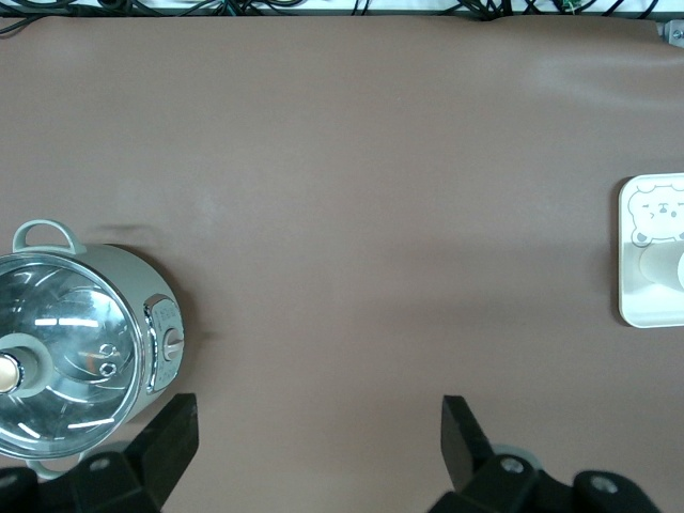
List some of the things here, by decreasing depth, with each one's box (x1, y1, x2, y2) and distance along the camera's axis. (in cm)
1. white plastic tray: [619, 173, 684, 328], 59.4 cm
2. electric cooking pot: [0, 219, 184, 461], 52.7 cm

